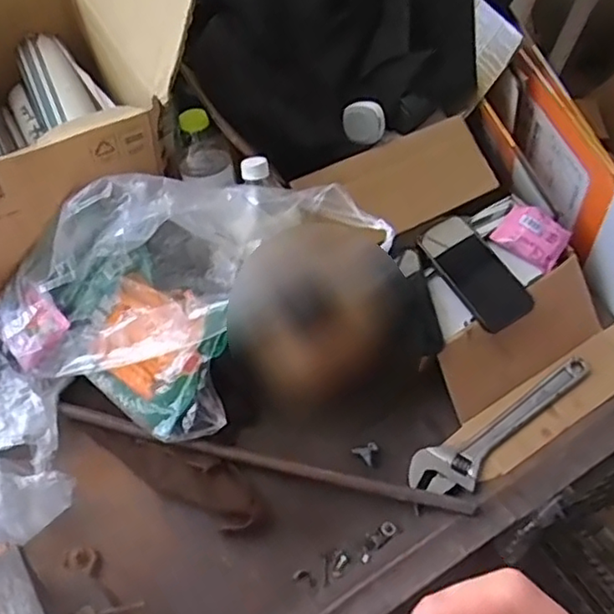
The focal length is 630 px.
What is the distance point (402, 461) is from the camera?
784 mm

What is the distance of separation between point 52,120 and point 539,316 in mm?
673

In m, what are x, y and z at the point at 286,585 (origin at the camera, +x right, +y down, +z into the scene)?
(-0.023, 0.311, 0.699)

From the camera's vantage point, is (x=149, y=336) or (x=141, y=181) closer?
(x=141, y=181)

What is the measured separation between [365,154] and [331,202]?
160mm

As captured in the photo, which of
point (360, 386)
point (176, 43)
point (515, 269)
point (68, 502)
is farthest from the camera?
point (515, 269)

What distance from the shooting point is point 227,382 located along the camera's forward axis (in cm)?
72.6

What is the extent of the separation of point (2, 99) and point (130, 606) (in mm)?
682

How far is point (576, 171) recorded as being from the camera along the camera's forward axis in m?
0.887

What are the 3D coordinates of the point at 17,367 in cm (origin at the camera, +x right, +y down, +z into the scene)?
(-34.1, 7.2, 73.8)

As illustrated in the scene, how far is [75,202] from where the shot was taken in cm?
63.4

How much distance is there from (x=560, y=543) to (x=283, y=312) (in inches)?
32.87

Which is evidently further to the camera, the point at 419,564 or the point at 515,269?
the point at 515,269

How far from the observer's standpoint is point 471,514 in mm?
738

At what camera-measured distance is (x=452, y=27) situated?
92.4 cm

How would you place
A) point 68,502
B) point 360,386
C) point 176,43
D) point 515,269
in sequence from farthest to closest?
point 515,269
point 360,386
point 68,502
point 176,43

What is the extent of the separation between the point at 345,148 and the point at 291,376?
315mm

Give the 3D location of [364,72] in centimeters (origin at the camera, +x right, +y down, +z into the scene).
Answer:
(8.2, -33.4, 89.1)

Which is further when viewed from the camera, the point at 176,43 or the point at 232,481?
the point at 232,481

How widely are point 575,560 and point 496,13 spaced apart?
98.8 cm

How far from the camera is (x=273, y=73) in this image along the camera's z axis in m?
0.822

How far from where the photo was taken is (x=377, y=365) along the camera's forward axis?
0.777 m

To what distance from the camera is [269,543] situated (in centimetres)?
71.3
